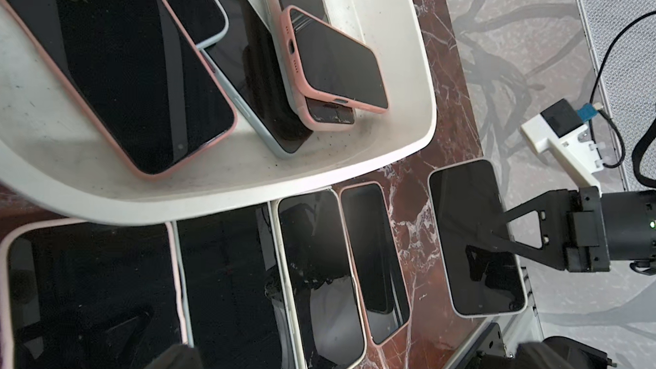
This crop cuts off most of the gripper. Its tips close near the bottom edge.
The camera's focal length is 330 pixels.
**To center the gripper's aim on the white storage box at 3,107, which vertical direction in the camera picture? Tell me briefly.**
Up from the camera's view.

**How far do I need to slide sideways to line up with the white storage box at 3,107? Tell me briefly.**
17.6 cm left.

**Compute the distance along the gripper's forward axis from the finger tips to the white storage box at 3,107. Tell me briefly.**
9.9 cm along the approach axis.

